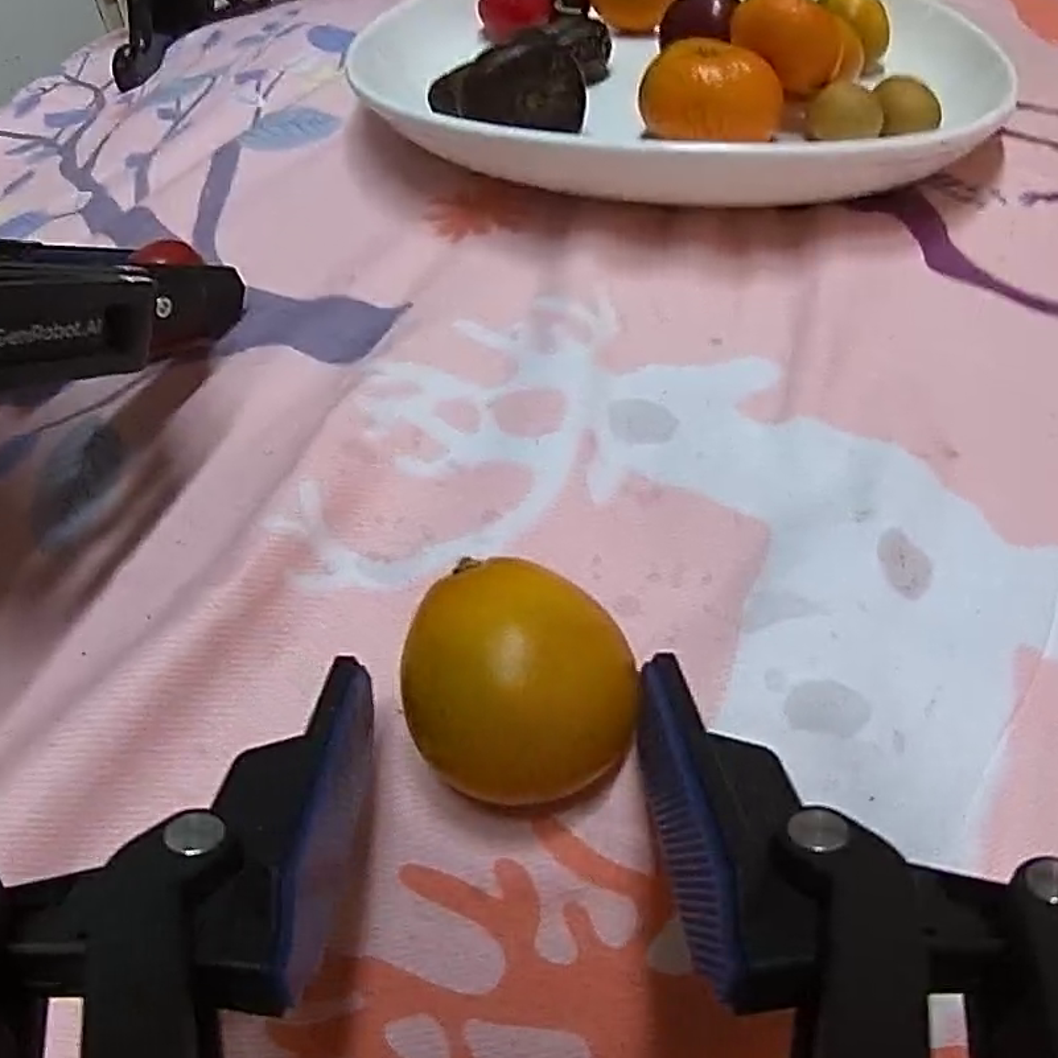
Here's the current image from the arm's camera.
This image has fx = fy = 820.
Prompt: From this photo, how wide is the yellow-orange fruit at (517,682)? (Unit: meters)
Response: ~0.036 m

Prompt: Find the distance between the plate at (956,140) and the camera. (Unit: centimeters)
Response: ~19.4 cm

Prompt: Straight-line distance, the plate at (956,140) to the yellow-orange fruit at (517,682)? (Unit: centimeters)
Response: ~19.7 cm

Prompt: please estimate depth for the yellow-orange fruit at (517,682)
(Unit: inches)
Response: ~4.4 in

